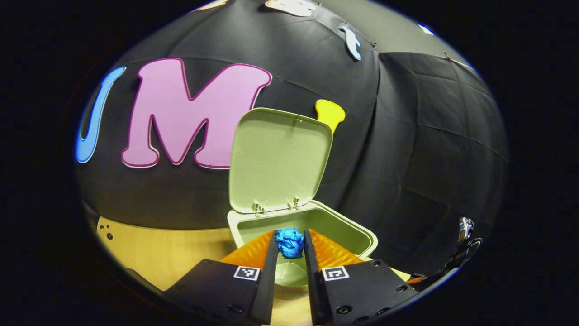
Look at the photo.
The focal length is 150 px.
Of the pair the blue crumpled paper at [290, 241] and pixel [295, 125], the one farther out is pixel [295, 125].
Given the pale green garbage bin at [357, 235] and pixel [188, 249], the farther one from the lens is pixel [188, 249].
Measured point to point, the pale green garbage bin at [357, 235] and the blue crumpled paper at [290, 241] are 17.4 cm apart.
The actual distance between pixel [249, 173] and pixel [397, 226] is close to 75.4 cm.
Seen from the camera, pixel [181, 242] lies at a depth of 33.6 cm.
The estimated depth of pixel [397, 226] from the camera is 52.7 cm.
